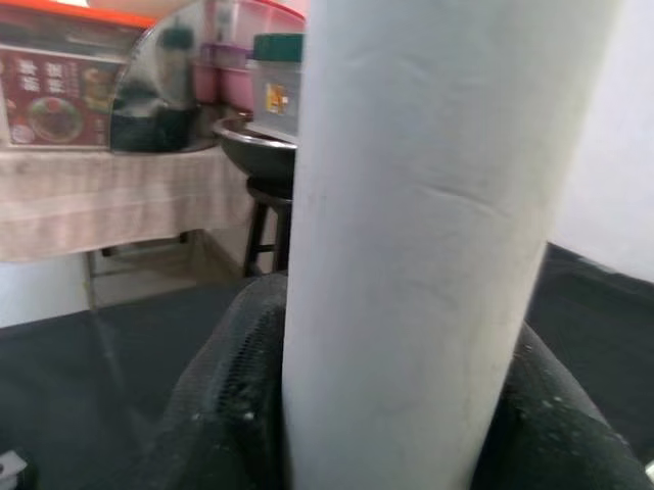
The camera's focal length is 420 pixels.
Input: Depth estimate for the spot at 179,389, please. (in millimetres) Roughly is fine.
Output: About 60mm from the camera.
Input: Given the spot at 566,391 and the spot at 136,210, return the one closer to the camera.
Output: The spot at 566,391 is nearer.
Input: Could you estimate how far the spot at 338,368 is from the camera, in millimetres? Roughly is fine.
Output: It's about 55mm away.
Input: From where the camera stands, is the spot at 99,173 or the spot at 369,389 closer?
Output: The spot at 369,389 is closer to the camera.
